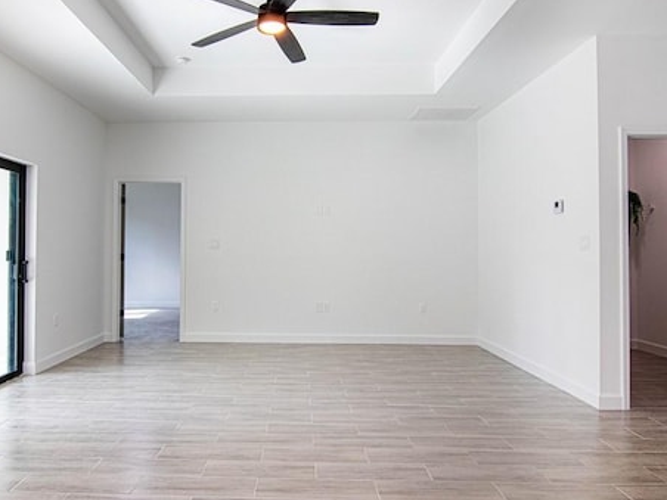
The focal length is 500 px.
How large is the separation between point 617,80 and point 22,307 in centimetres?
543

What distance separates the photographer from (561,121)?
4490 millimetres

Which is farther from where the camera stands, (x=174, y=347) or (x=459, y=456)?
(x=174, y=347)

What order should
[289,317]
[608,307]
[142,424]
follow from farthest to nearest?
[289,317]
[608,307]
[142,424]

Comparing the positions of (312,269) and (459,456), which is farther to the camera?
(312,269)

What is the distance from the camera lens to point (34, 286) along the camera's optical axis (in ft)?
14.9

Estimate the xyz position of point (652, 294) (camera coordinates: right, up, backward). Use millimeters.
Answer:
(3735, -515, -6272)

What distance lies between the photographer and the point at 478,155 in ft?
21.4

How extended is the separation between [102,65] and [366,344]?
433cm

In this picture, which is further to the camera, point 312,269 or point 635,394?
point 312,269

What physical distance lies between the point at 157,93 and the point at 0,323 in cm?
277

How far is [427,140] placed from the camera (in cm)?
652

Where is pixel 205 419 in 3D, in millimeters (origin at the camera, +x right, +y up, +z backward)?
(-889, -1173, -3424)

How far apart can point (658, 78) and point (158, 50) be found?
14.1 ft

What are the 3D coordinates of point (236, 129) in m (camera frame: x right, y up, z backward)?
(-1.26, 1.57, -6.38)

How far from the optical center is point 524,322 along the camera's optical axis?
5.28 m

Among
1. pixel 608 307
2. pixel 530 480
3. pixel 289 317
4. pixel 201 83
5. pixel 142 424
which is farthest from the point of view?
pixel 289 317

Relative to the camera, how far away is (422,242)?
652cm

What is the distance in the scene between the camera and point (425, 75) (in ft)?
17.5

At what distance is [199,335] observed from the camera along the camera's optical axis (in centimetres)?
634

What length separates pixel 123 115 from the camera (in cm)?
596

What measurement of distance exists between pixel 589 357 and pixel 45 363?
487 centimetres

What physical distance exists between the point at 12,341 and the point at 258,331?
2833mm
